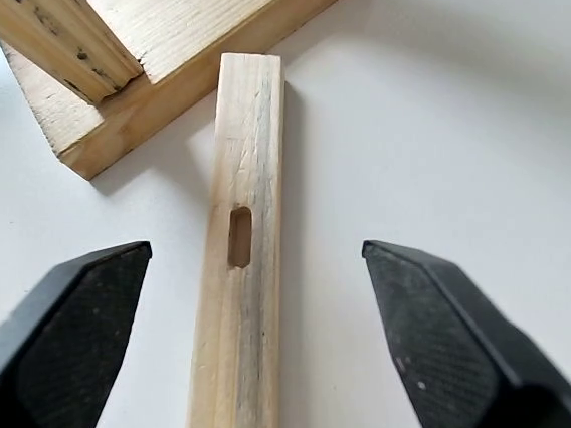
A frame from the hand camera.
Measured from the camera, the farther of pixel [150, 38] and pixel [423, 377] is pixel [150, 38].
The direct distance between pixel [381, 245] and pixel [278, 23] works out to 16 cm.
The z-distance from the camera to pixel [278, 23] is 20 cm.
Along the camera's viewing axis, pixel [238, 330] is 12 cm out.
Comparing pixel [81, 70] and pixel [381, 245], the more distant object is pixel [81, 70].
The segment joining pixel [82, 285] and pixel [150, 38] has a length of 17 cm.
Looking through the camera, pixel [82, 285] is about 6 cm away.
